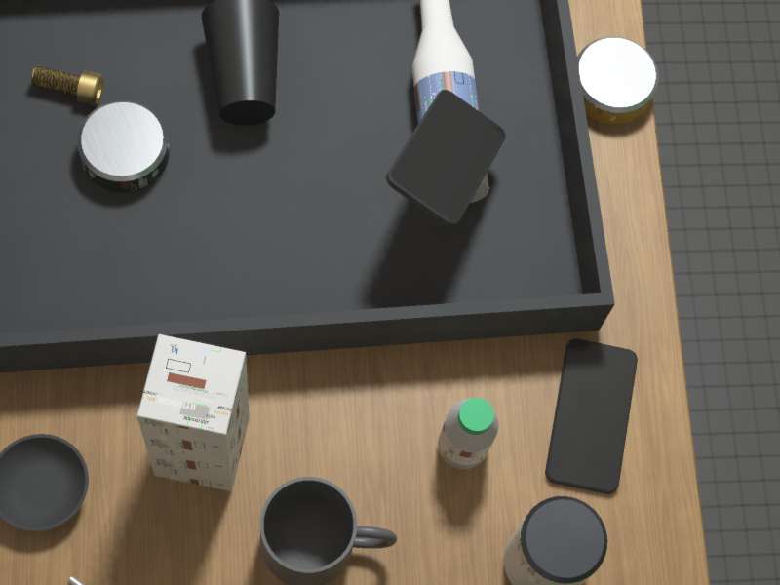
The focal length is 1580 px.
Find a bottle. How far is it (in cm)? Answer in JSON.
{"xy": [468, 433], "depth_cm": 137.0}
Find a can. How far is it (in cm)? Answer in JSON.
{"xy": [557, 544], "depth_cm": 132.2}
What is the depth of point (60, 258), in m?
1.491
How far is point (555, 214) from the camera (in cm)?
154.3
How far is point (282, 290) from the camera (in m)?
1.496
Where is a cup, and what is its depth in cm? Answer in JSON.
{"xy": [243, 58], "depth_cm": 149.9}
